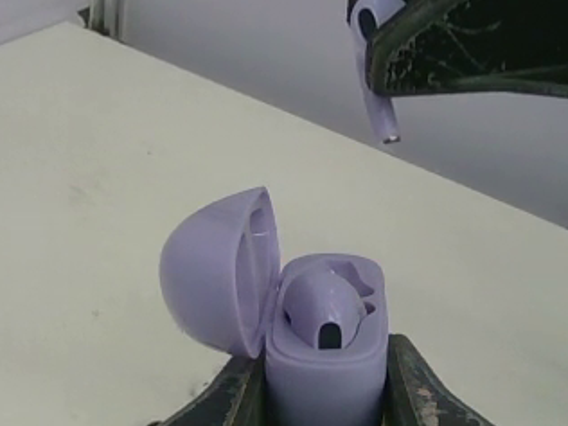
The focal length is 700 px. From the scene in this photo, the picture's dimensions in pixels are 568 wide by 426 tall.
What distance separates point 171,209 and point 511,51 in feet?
1.677

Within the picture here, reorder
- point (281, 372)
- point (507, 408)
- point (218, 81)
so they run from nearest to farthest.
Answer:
point (281, 372), point (507, 408), point (218, 81)

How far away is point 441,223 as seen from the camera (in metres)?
0.695

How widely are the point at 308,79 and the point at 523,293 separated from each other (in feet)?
1.286

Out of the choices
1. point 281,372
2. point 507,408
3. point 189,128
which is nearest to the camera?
point 281,372

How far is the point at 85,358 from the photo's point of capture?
1.572ft

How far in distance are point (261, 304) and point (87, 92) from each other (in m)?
0.690

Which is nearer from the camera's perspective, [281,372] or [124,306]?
[281,372]

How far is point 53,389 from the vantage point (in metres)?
0.453

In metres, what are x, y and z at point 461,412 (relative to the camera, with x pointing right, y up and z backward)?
(0.025, -0.029, -0.098)

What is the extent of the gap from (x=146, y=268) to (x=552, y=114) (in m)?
0.478

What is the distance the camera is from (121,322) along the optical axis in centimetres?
51.1

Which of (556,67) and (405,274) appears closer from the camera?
(556,67)

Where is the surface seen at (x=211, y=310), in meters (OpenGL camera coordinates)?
(-0.012, -0.016, -0.113)

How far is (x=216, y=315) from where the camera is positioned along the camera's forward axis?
0.113 meters

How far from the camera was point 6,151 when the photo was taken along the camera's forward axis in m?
0.654

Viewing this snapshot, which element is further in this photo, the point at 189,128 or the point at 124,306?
the point at 189,128

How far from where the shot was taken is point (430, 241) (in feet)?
2.189

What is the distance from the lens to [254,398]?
0.354 feet

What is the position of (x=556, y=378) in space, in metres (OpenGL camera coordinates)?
(0.221, -0.134, -0.547)

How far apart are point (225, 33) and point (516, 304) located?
19.73 inches

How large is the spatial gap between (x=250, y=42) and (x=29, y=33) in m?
0.257

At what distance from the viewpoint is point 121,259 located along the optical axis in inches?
22.23
